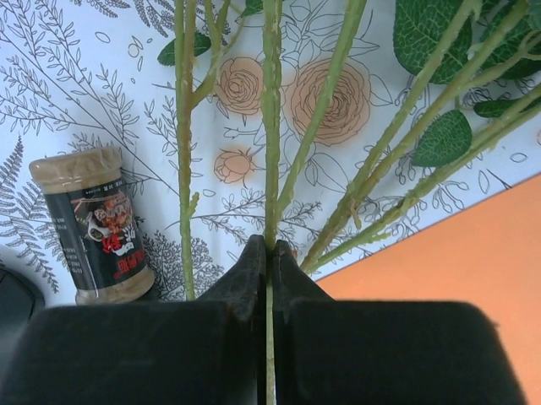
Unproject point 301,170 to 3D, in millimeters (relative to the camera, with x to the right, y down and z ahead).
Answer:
(17, -16, 166)

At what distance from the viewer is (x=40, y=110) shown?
0.179m

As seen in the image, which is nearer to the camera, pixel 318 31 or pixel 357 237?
pixel 318 31

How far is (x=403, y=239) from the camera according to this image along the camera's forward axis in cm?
16.9

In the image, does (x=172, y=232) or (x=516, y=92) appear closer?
(x=516, y=92)

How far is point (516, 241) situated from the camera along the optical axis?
6.31 inches

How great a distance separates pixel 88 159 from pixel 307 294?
0.399ft

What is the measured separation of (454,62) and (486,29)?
0.066 feet

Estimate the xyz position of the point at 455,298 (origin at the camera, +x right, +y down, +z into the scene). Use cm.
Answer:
(10.0, 5.1, 17.5)

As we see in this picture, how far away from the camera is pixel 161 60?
160mm

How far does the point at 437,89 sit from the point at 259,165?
88mm

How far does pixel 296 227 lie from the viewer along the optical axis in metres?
0.177

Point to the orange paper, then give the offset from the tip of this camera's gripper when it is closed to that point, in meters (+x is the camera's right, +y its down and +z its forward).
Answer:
(457, 253), offset (0.095, 0.007, 0.018)

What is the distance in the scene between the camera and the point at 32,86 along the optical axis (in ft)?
0.575

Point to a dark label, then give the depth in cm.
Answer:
(97, 224), 15.7 cm

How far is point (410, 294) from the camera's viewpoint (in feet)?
0.589

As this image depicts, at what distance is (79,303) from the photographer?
0.566 feet

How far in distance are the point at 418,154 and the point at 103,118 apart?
6.12 inches
